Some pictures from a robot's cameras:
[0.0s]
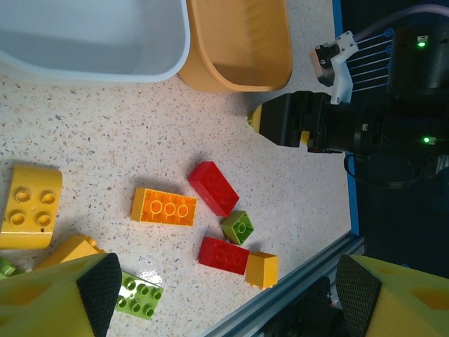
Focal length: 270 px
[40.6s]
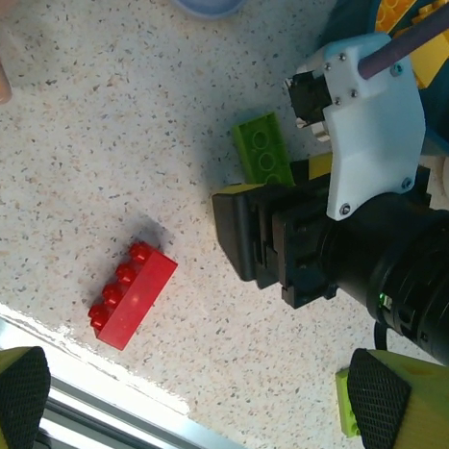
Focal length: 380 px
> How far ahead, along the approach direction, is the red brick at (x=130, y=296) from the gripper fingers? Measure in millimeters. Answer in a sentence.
It's 115 mm.
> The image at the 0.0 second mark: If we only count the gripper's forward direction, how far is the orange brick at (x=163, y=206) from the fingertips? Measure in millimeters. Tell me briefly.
155 mm ahead.
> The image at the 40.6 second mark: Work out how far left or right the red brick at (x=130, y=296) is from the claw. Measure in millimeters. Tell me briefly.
41 mm to the left, more or less.
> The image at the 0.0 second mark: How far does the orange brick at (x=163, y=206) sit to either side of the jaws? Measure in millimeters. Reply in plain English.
Roughly 64 mm to the left for the orange brick at (x=163, y=206).
